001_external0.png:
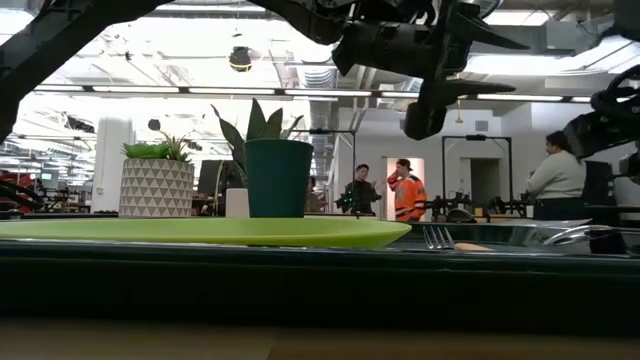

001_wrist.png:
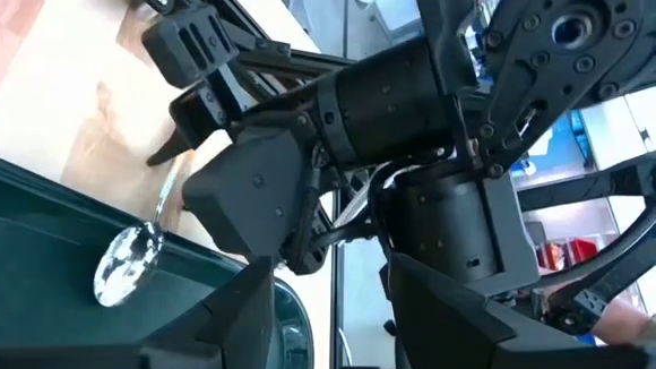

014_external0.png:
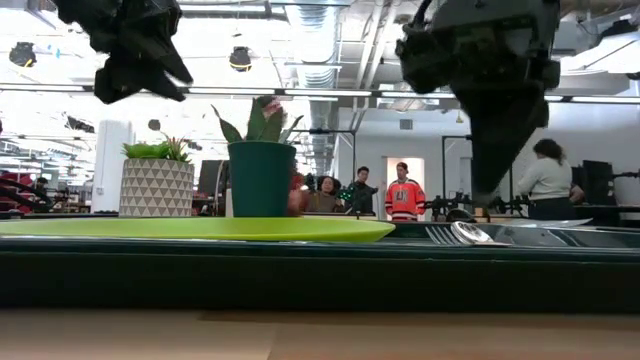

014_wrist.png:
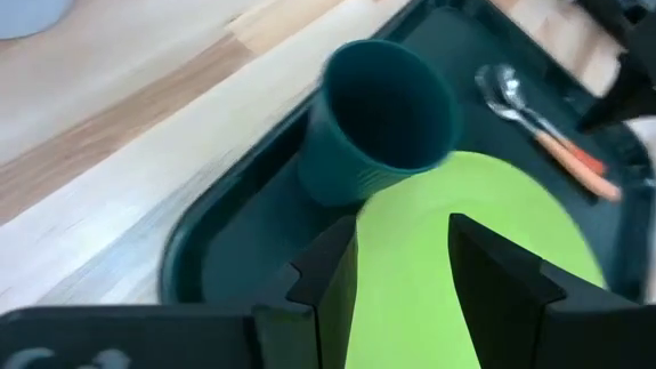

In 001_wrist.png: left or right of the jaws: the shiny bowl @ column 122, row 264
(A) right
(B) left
B
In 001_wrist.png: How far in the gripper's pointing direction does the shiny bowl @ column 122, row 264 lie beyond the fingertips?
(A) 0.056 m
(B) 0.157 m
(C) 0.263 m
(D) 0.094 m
D
